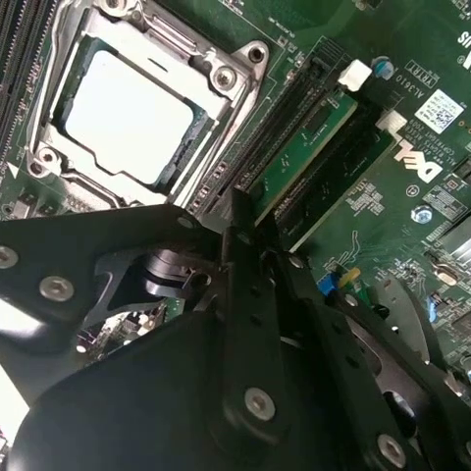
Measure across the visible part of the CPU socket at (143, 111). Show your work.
Real size ≈ 7.8 cm
Edge pixels: (44, 80), (231, 139)
Apparent size = √((231 − 44)² + (139 − 80)²) = 196 px
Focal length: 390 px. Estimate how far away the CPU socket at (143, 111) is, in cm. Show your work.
Depth = focal length × real size ÷ apparent size = 390 × 7.8 ÷ 196 = 15.5 cm
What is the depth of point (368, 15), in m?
0.13
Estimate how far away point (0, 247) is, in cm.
7.6
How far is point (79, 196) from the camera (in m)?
0.18
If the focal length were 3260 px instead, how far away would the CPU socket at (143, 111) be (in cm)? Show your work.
Depth = focal length × real size ÷ apparent size = 3260 × 7.8 ÷ 196 = 129.7 cm
